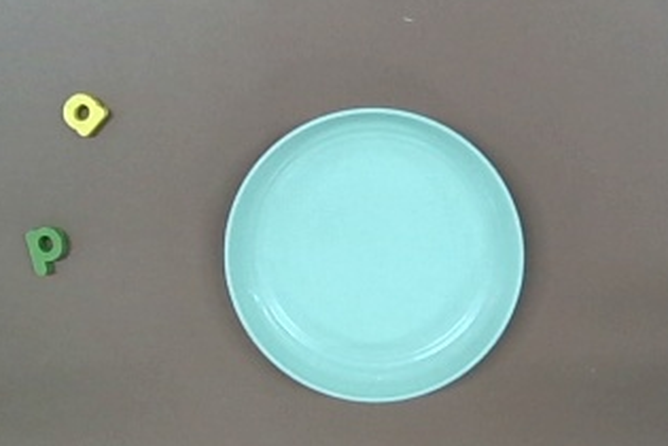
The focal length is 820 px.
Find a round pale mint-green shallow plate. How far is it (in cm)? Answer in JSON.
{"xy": [374, 234], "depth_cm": 56.3}
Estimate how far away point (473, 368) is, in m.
0.58
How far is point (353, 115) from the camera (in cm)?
53.7
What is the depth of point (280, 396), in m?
0.58
